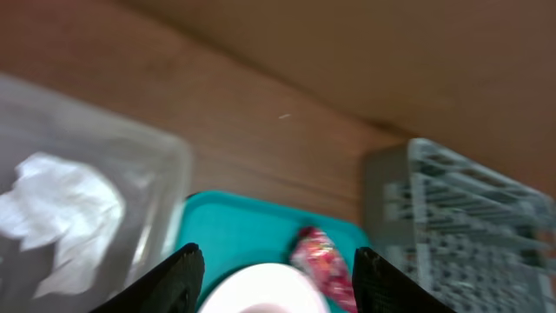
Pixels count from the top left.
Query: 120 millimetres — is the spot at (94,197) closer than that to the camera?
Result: no
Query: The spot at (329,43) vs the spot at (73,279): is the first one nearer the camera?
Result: no
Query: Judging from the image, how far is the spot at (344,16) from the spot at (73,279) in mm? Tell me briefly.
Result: 389 millimetres or so.
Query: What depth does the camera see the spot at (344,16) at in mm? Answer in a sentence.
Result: I'd estimate 334 millimetres.
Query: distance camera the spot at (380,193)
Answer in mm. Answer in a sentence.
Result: It's about 456 millimetres away.
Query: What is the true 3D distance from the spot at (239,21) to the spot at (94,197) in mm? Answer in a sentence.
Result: The distance is about 266 millimetres.
